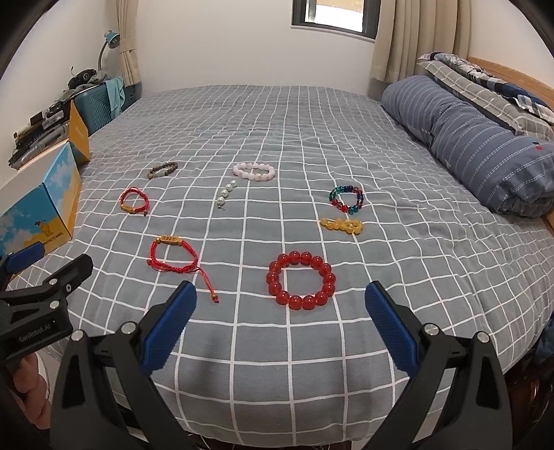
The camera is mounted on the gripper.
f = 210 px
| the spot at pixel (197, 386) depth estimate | 130 mm. |
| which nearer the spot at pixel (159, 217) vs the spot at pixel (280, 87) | The spot at pixel (159, 217). |
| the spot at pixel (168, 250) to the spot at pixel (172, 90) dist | 1257 mm. |
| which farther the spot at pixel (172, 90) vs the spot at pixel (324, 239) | The spot at pixel (172, 90). |
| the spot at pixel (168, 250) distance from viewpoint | 241 mm. |
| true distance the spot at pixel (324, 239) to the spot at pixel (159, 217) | 239 mm. |
